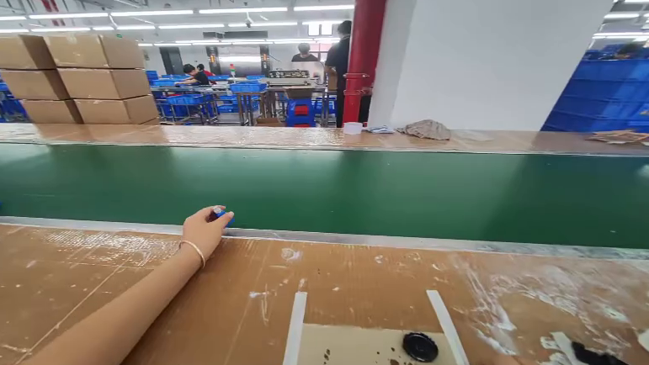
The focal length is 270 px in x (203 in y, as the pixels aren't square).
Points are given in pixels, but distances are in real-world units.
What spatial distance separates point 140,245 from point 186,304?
0.648 ft

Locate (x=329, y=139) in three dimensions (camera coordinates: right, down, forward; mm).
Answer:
(18, -252, 1201)

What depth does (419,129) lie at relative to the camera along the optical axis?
125.3cm

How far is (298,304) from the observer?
0.34 metres

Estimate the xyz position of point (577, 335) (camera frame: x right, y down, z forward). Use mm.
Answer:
(293, 237, 336)

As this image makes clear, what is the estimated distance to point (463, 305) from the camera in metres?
0.36

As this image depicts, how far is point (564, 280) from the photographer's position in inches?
16.64

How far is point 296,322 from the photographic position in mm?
321

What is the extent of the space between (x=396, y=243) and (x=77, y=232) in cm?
60.8

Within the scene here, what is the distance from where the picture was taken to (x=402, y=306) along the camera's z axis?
354 mm

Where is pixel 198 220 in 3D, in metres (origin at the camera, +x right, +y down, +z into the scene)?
(-0.207, 0.082, 0.421)

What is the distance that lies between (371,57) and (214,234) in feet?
6.32

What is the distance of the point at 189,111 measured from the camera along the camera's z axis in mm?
4337

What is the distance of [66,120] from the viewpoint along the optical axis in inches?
65.62

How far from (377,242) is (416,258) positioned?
72 mm

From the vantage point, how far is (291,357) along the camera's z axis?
0.920 feet
